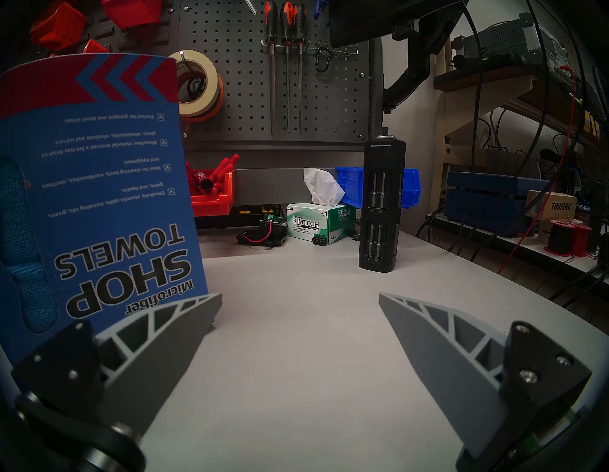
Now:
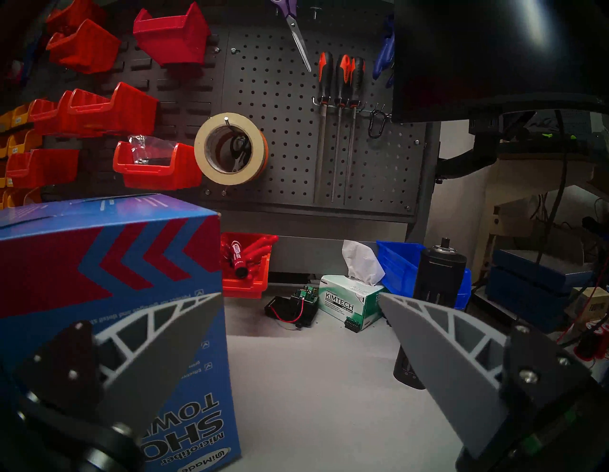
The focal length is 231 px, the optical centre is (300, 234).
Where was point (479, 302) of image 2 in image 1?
[440, 223]
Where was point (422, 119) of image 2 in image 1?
[355, 42]
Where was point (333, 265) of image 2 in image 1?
[298, 196]
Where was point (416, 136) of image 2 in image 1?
[361, 69]
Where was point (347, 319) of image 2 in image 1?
[315, 236]
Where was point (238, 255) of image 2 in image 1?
[203, 176]
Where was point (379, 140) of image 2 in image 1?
[326, 74]
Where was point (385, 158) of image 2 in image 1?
[335, 90]
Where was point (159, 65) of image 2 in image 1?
[121, 30]
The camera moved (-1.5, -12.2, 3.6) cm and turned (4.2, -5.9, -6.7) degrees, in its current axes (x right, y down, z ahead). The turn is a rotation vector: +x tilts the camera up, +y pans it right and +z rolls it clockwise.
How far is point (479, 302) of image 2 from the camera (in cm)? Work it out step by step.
In image 1: (440, 223)
Lens distortion: too large to triangulate
Estimated depth ≈ 58.6 cm
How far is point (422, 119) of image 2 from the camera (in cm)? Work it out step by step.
In image 1: (355, 42)
Lens distortion: too large to triangulate
Estimated depth ≈ 32.6 cm
